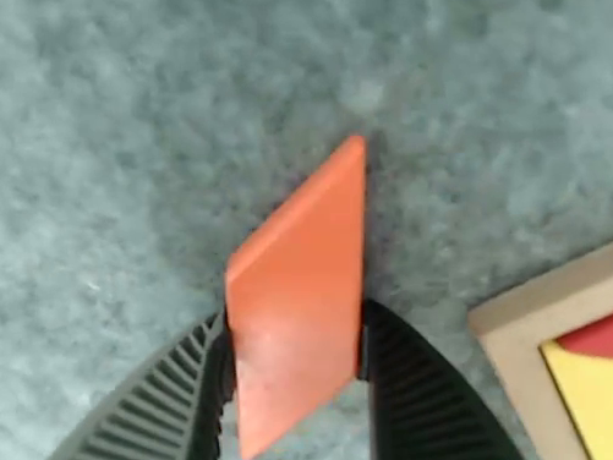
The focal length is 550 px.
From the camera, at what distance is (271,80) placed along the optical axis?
0.086m

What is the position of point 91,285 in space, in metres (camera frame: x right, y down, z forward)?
(-0.040, 0.010, 0.103)

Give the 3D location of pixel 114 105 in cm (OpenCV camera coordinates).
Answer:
(-3.0, -1.9, 8.7)

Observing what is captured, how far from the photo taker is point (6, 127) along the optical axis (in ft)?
0.288

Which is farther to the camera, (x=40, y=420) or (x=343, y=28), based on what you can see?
(x=40, y=420)

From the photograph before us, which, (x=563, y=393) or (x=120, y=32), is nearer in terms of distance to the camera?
(x=120, y=32)

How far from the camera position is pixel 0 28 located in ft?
0.265

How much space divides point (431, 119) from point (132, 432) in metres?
0.069

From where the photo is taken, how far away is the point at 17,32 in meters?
0.081

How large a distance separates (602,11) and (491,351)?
0.062m

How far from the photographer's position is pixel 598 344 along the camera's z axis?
10.8 centimetres

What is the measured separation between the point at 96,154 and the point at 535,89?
2.77 inches

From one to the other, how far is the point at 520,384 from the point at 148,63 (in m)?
0.093

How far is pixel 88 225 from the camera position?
0.097m

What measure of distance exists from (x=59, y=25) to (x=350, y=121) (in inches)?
1.76

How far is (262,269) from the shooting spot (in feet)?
0.321

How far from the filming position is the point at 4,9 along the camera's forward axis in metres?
0.080

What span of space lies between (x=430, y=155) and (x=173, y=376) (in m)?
0.059

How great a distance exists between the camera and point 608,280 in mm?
100

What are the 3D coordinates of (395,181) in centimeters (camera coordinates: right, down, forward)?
(1.5, -0.8, 9.4)

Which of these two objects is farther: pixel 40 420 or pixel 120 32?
pixel 40 420
